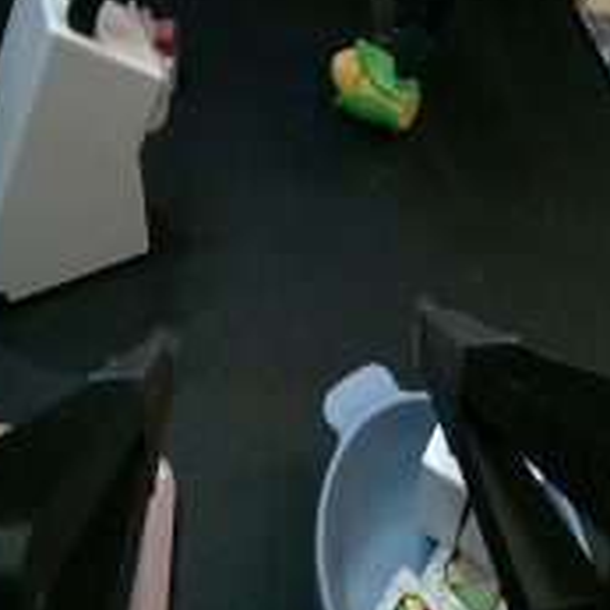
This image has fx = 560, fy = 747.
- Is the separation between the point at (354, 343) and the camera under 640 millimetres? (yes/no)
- yes
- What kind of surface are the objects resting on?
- They are resting on a plain, dark, nearly black surface.
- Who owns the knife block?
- I can't tell from the photo who owns it.
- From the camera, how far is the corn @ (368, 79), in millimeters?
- about 454 millimetres
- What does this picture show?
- Two dark gripper fingers reach over a dark surface holding a toy corn cob, a white knife block and a blue container with small items inside.
